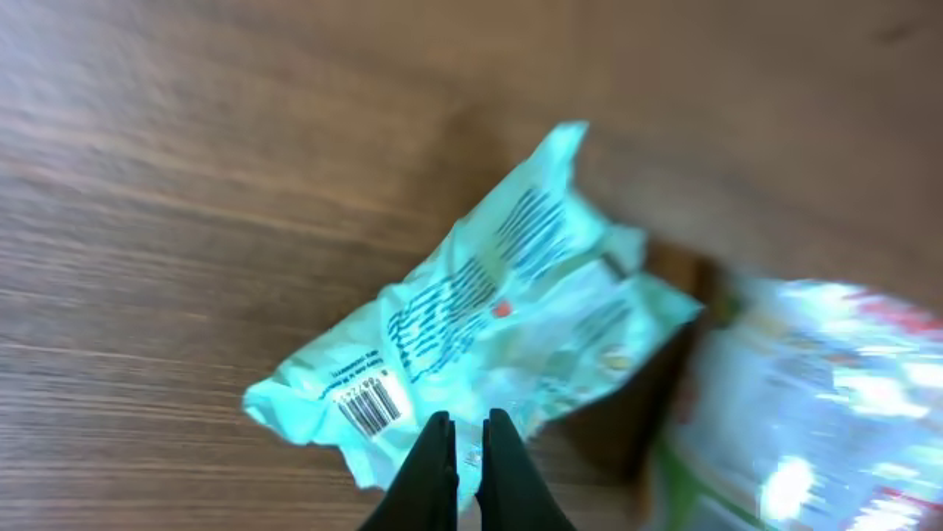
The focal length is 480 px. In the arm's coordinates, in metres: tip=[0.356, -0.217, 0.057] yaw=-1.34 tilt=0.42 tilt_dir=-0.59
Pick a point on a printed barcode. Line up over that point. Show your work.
Printed barcode: at (372, 406)
Spot straight below the gripper: (421, 356)
Gap right in the image ≈ -0.014 m
Gap up in the image ≈ -0.014 m
Image right, in the arm's axes = (cos(yaw), sin(yaw)) = (cos(-1.34), sin(-1.34)) = (0.229, -0.973)
Image up, in the arm's axes = (-sin(yaw), cos(yaw)) = (0.973, 0.229)
Move = gap right × image right + gap up × image up = -0.014 × (0.229, -0.973) + (-0.014) × (0.973, 0.229) = (-0.017, 0.010) m
New position = tip + move = (0.356, -0.217) + (-0.017, 0.010) = (0.339, -0.207) m
Distance to move = √((-0.017)² + 0.010²) = 0.01972 m
Lined up before the move (within 0.02 m)? 0.01972 < 0.02, so yes
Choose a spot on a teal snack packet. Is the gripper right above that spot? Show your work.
Teal snack packet: at (486, 311)
Spot straight below the gripper: (421, 356)
Gap right in the image ≈ 0.018 m
Gap up in the image ≈ 0.014 m
Image right, in the arm's axes = (cos(yaw), sin(yaw)) = (cos(-1.34), sin(-1.34)) = (0.229, -0.973)
Image up, in the arm's axes = (-sin(yaw), cos(yaw)) = (0.973, 0.229)
Move = gap right × image right + gap up × image up = 0.018 × (0.229, -0.973) + 0.014 × (0.973, 0.229) = (0.018, -0.014) m
New position = tip + move = (0.356, -0.217) + (0.018, -0.014) = (0.374, -0.231) m
Distance to move = √(0.018² + (-0.014)²) = 0.023 m
Lined up (within 0.02 m)? 0.023 ≥ 0.02, so no
